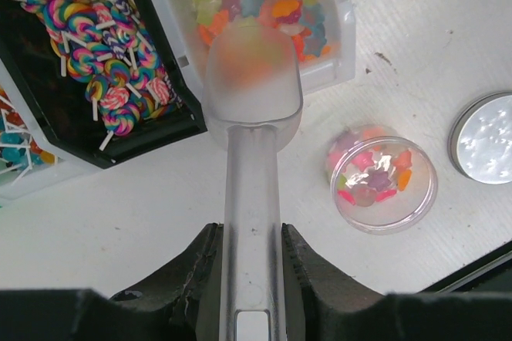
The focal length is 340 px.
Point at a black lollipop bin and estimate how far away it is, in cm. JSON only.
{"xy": [52, 92], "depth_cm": 26.9}
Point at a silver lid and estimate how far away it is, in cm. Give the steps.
Pixel: (502, 134)
Opposite edges: (501, 92), (501, 183)
Size in the image = 183 - 92 = 91 px
True size: about 8.3 cm
Depth = focal length * true size / size in the image = 340 * 8.3 / 91 = 31.0 cm
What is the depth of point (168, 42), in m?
0.226
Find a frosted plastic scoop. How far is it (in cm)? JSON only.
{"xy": [252, 103], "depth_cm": 17.7}
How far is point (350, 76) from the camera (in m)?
0.263
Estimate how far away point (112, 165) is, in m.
0.311
